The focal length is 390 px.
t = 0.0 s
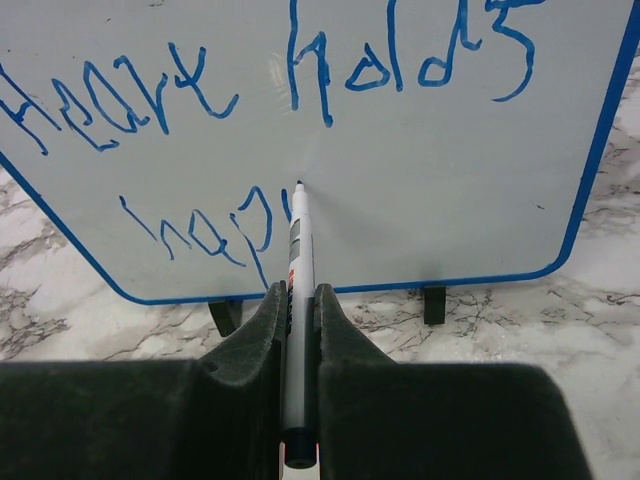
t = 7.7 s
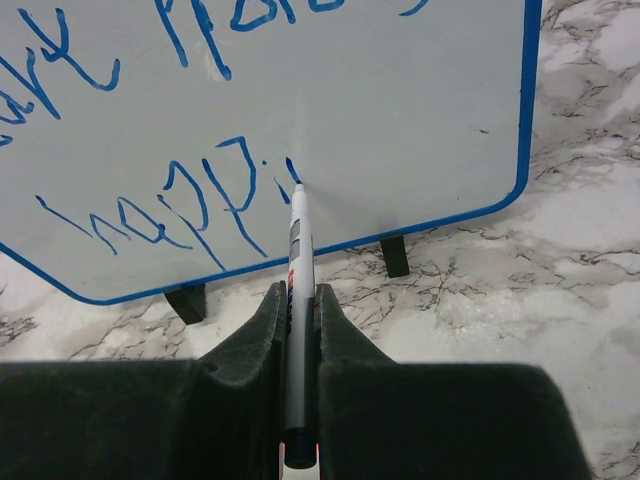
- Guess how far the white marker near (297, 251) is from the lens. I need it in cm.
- 15.7 centimetres
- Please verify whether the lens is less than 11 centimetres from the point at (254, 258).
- no
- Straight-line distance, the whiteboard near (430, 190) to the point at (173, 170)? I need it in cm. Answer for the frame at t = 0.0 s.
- 13.7 centimetres
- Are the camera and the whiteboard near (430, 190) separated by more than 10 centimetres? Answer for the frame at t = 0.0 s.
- yes
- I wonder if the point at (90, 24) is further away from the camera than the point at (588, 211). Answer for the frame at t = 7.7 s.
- no
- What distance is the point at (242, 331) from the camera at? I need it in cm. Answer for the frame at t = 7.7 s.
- 9.9 centimetres
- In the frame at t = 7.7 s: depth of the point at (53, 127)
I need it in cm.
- 17.3 centimetres
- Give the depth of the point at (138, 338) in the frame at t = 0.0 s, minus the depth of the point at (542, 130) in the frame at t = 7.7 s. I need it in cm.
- 5.6 centimetres
